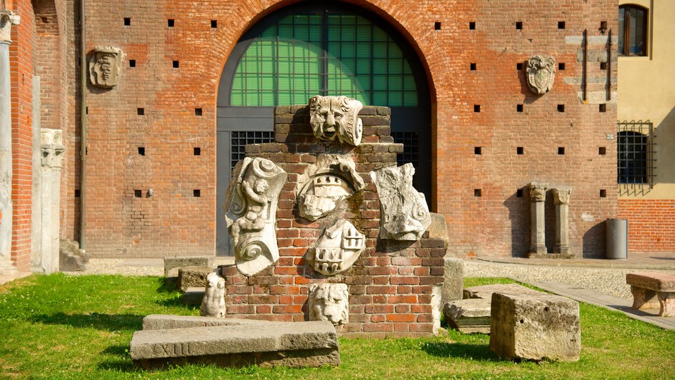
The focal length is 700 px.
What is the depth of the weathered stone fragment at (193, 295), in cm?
854.7
